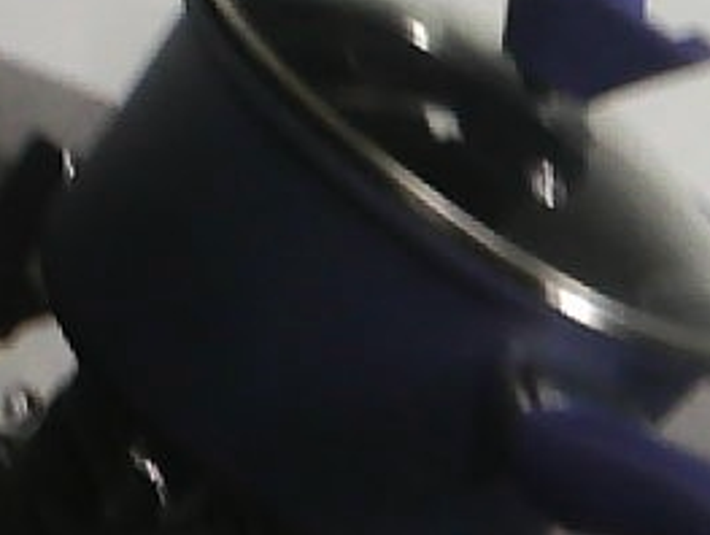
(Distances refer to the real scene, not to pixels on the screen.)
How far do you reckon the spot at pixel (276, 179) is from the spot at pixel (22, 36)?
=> 32.7 centimetres
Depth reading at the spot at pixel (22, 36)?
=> 56.3 centimetres
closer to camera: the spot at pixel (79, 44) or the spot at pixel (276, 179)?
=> the spot at pixel (276, 179)
